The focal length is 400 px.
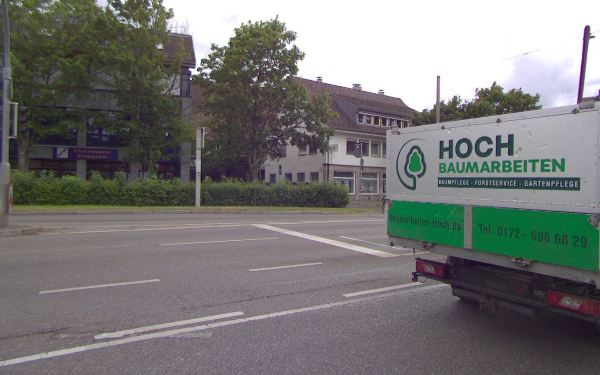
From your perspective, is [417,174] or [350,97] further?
[350,97]

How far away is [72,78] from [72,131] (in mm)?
6894

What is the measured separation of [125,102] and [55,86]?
4017 mm

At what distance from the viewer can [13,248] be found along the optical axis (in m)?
7.80

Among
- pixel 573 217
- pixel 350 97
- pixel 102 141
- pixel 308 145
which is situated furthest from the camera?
pixel 350 97

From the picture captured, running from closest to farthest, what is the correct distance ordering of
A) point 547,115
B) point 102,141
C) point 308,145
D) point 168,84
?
point 547,115
point 168,84
point 102,141
point 308,145

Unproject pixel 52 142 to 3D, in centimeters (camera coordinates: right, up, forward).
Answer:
(-1811, 312, 2842)

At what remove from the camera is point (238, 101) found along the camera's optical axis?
96.0 feet

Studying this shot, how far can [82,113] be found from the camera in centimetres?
2913

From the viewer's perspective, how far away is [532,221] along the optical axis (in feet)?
8.90

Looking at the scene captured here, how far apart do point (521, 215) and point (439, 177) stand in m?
0.66

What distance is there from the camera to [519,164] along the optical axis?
2.73 m

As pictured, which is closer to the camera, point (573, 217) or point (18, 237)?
point (573, 217)

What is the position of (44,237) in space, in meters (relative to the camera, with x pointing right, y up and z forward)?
(-6.06, -1.14, 9.28)

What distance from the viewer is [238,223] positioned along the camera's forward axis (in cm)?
1283

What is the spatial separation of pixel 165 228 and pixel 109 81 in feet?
60.8

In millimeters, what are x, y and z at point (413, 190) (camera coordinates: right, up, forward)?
(958, -27, 3428)

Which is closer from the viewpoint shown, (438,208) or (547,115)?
(547,115)

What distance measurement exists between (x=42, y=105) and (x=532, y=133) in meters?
28.7

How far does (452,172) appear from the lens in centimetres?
314

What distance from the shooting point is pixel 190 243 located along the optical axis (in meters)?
8.66

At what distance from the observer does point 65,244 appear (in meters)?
8.34

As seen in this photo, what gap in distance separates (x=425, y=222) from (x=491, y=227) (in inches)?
21.2
